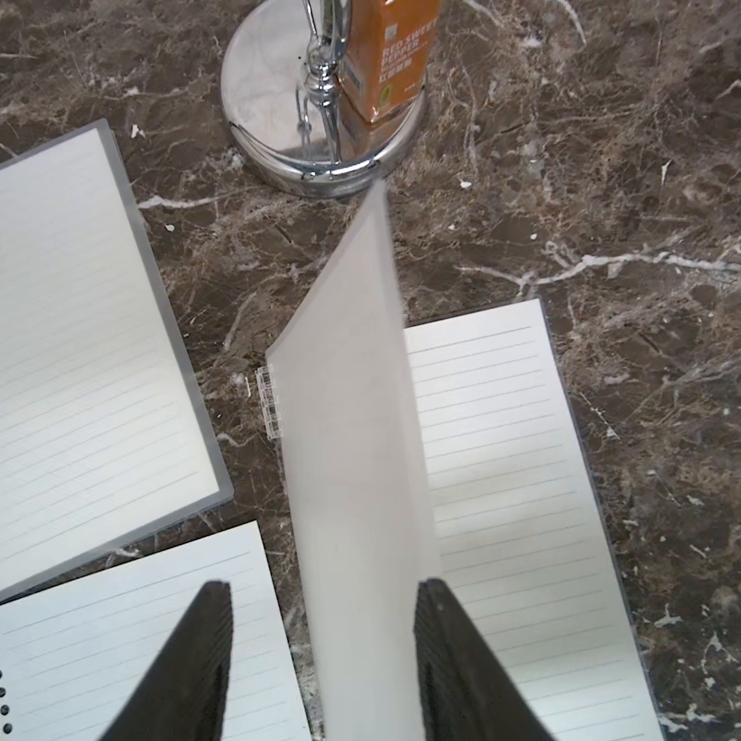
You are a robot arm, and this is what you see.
> Hooking the page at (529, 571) and towing it rightward across the picture would take it which way, away from the centre or toward the centre?
Away from the centre
> In the camera image, if the gripper moves a little to the left, is it moving toward or away from the page?
Away from
